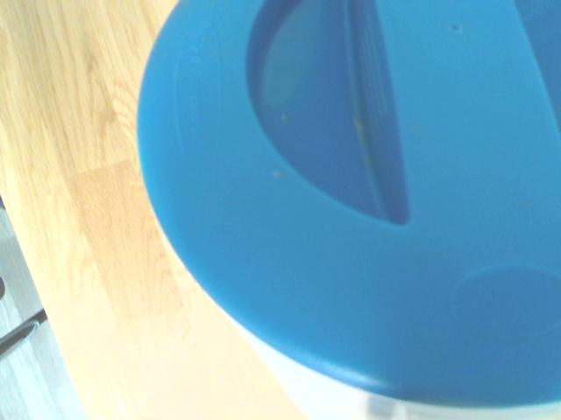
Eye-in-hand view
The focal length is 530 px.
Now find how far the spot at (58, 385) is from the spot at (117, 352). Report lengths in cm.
86.6 cm
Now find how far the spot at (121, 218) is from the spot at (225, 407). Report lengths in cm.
17.4 cm
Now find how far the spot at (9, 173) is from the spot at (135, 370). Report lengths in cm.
18.3 cm
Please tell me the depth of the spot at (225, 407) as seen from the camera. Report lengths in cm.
43.4 cm
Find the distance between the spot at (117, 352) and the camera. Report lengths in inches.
16.9 in
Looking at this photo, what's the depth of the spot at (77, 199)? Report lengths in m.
0.413 m
